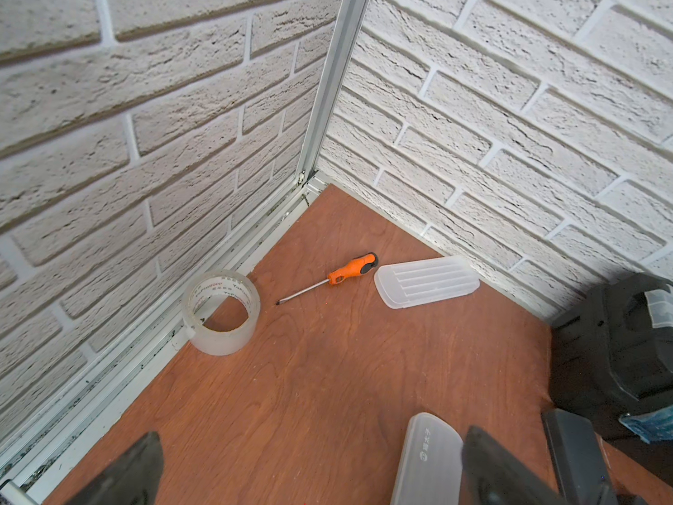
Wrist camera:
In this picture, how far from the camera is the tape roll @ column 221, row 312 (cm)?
41.3 cm or so.
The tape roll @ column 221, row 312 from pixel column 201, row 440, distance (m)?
Straight line: 0.149 m.
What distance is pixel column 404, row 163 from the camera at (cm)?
The camera is 62.7 cm from pixel column 404, row 163.
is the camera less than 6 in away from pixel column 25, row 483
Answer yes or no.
no
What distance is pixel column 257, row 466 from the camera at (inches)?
I'd estimate 13.0 in.
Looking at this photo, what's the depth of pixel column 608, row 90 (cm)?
The depth is 44.5 cm.
